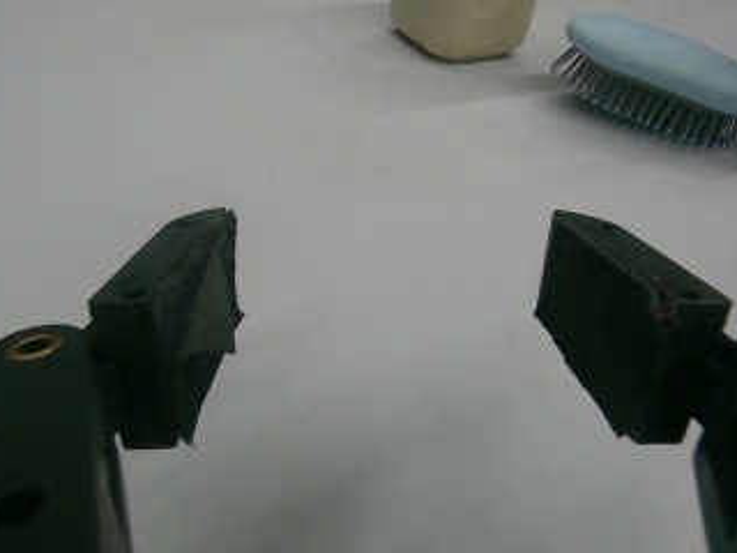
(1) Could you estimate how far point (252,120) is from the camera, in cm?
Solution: About 25.7 centimeters.
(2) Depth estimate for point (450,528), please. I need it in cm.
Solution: About 12.5 centimeters.
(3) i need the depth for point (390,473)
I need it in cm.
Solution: About 13.3 centimeters.
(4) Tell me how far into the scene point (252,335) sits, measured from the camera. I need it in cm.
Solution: About 16.0 centimeters.
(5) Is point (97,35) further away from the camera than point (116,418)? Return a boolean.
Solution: True
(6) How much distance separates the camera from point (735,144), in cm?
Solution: About 30.1 centimeters.
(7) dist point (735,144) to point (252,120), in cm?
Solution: About 28.5 centimeters.
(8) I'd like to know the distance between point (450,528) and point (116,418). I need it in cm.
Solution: About 8.7 centimeters.
